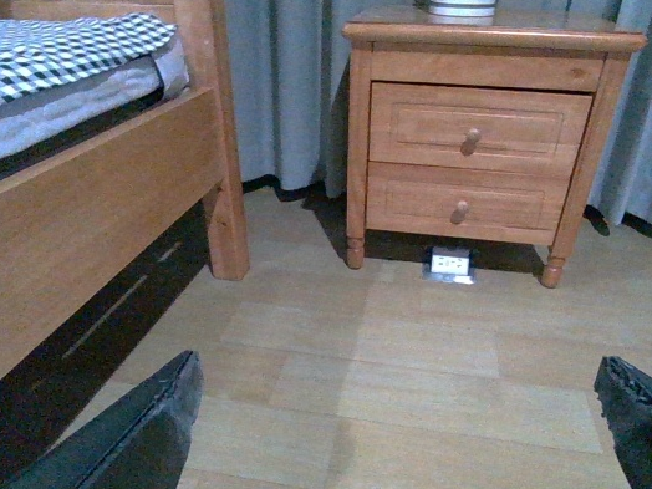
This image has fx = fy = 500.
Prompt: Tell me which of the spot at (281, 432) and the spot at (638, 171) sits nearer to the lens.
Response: spot at (281, 432)

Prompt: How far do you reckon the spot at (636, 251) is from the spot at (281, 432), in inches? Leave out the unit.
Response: 37.2

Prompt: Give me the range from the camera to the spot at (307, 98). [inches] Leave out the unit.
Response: 47.3

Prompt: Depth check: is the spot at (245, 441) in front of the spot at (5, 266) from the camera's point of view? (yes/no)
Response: No.

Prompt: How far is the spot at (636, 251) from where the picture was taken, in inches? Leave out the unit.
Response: 44.8

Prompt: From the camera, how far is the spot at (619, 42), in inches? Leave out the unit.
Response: 29.9

